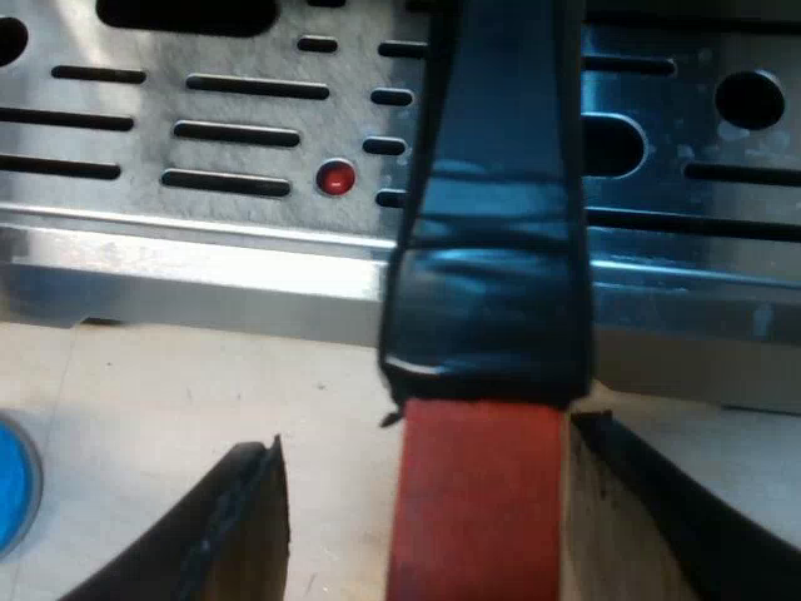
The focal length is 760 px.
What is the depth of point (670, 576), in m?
0.079
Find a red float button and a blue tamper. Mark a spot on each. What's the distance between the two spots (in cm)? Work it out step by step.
Red float button: at (334, 177), depth: about 21.7 cm
Blue tamper: at (10, 482), depth: about 23.7 cm
Gap across the image: about 13.6 cm
Depth gap = 23.7 - 21.7 = 2.0 cm
Distance = sqrt(gap across the image^2 + depth gap^2) = sqrt(13.6^2 + 2.0^2) = 13.7 cm
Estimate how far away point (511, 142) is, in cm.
9.9
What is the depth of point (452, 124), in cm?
10.1
